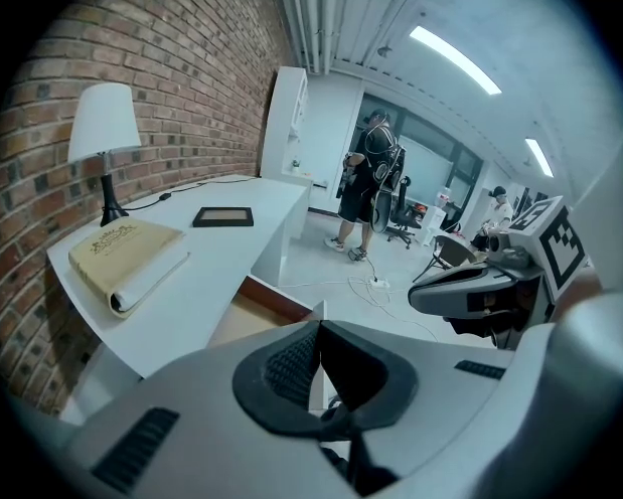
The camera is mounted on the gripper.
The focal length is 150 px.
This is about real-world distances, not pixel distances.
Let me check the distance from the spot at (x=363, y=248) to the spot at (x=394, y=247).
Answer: 0.972 meters.
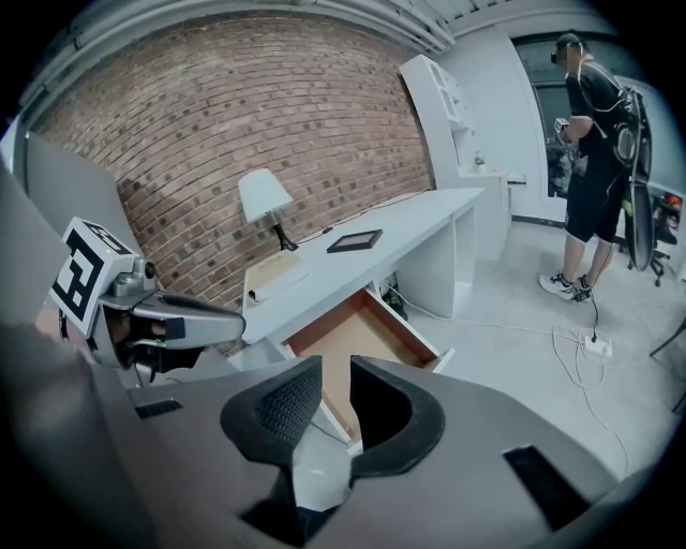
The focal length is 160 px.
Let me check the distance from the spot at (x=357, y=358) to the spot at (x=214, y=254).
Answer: 0.833 meters.
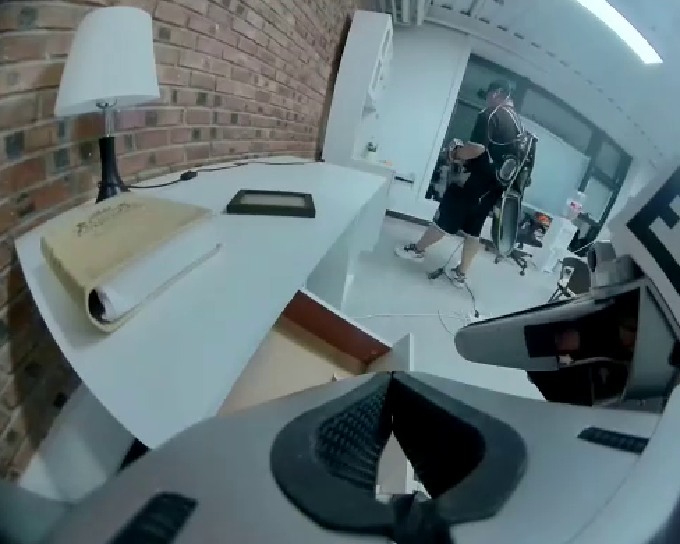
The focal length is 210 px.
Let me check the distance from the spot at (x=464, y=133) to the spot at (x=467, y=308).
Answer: 2.512 meters.
